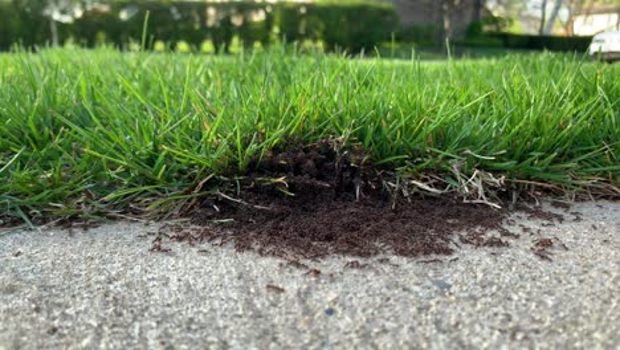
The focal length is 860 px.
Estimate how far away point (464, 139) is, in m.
0.636
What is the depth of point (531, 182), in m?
0.611
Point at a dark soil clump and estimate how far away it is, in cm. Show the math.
Pixel: (334, 211)
Endpoints: (170, 230), (501, 222)
Size in the image = √((501 - 170)² + (230 - 222)²) = 331 px
True size ≈ 22.0 cm
Distance = focal length × true size / size in the image = 860 × 22.0 / 331 = 57.2 cm
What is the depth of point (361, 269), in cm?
50.3
